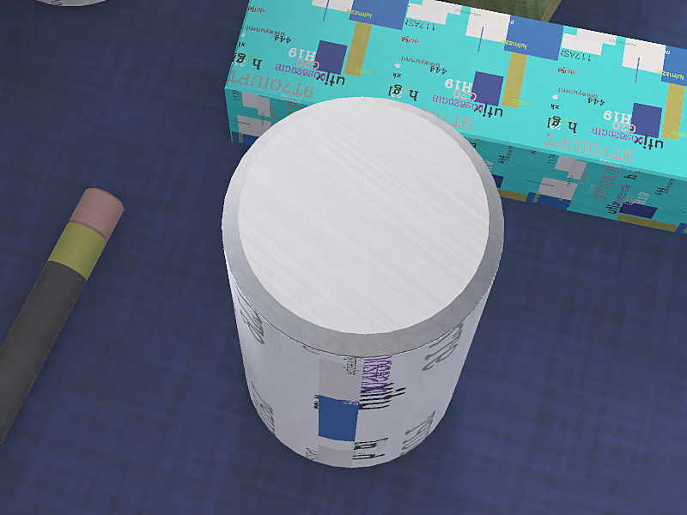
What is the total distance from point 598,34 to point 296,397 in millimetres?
162

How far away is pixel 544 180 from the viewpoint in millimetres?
421

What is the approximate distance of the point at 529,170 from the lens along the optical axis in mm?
417

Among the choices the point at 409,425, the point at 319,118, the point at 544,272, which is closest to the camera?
the point at 319,118

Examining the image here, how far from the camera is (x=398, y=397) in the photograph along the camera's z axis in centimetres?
33.3

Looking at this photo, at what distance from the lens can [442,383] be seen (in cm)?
34.6

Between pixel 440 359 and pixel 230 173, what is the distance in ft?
0.48

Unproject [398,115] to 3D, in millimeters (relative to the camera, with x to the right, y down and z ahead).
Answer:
(13, -34, 313)

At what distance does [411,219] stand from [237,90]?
0.410 feet

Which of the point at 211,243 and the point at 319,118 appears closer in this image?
the point at 319,118

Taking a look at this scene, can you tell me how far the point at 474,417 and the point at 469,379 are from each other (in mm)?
12

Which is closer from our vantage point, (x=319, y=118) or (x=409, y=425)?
(x=319, y=118)

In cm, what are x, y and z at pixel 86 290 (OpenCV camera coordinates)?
(-8.3, 1.1, 42.4)

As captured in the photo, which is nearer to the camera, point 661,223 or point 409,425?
point 409,425

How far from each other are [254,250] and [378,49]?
136 millimetres

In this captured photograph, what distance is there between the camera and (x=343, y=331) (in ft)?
0.96

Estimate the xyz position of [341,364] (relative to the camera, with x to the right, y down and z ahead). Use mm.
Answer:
(0, 25, 301)

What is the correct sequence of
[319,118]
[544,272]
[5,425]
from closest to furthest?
[319,118] < [5,425] < [544,272]

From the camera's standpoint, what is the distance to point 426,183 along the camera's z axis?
306mm

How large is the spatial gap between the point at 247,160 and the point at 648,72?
16.2cm

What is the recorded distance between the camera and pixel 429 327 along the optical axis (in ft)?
0.97

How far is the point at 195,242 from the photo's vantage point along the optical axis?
1.415 feet

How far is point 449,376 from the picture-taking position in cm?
34.7
